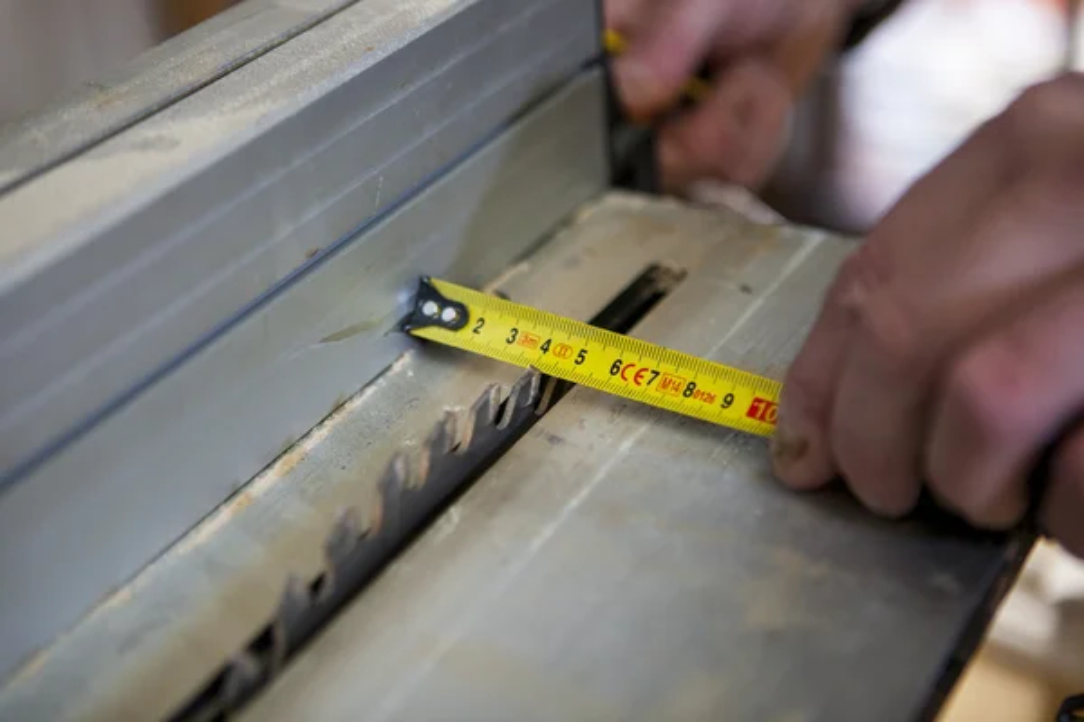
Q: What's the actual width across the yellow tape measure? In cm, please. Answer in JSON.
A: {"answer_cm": 1.5}
